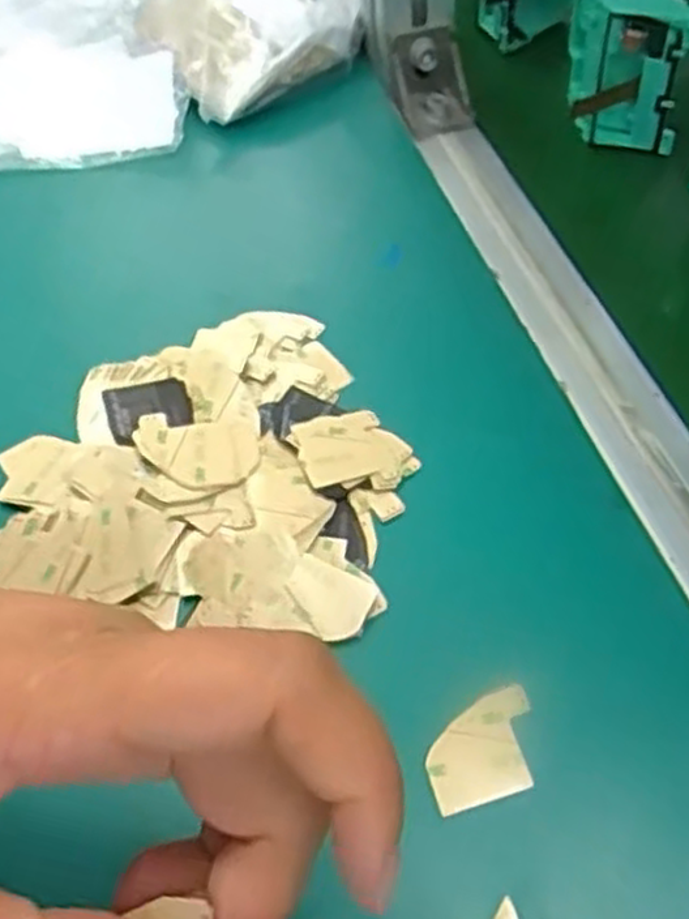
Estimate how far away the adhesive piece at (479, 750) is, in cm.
28.8
